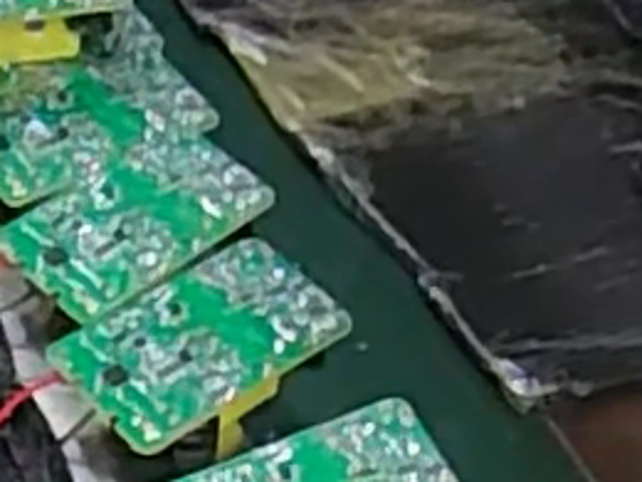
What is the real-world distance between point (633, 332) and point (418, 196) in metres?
0.079

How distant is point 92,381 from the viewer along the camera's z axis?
1.089ft

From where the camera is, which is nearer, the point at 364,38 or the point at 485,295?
the point at 485,295

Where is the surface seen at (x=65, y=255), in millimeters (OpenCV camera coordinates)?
(-60, 4, 359)

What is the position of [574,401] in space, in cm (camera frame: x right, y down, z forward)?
(7.2, 4.6, 43.6)

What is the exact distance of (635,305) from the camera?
1.507ft

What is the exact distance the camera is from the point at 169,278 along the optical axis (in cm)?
35.7

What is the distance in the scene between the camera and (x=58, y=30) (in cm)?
39.7

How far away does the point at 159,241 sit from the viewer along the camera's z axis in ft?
1.199

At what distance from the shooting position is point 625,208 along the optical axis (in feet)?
1.621

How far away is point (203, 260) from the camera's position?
1.183ft

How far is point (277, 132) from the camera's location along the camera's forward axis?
0.508m

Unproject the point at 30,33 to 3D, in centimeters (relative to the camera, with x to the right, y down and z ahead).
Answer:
(-7.5, -5.4, 39.4)

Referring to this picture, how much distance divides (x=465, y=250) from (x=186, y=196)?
12.2cm

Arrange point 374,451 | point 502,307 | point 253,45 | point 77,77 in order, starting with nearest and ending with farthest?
1. point 374,451
2. point 77,77
3. point 502,307
4. point 253,45

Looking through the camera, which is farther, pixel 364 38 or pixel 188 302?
pixel 364 38

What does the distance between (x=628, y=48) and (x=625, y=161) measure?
0.190 feet

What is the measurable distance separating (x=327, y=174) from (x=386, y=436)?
0.176 meters

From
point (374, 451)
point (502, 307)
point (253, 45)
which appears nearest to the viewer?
point (374, 451)

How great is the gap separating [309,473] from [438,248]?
0.160 m

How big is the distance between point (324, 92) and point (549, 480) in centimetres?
16.4

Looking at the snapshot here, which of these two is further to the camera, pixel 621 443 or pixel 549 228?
pixel 549 228

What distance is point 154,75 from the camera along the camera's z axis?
410 millimetres
